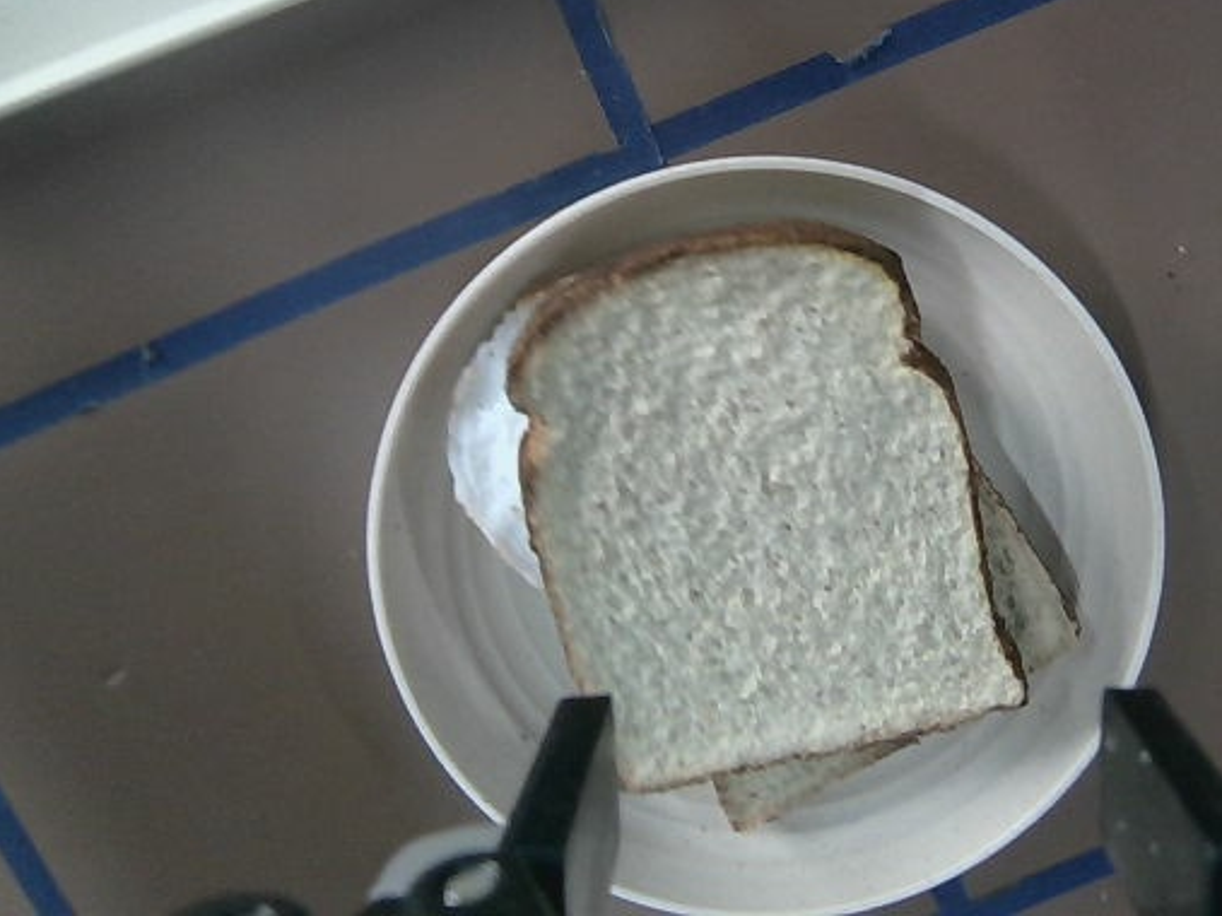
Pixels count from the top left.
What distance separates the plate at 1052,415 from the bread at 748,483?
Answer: About 8.5 cm, straight-line.
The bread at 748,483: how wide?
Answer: Best guess: 10.1 cm.
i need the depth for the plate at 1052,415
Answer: The camera is 28.7 cm from the plate at 1052,415.
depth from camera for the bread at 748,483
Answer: Approximately 25.3 cm.
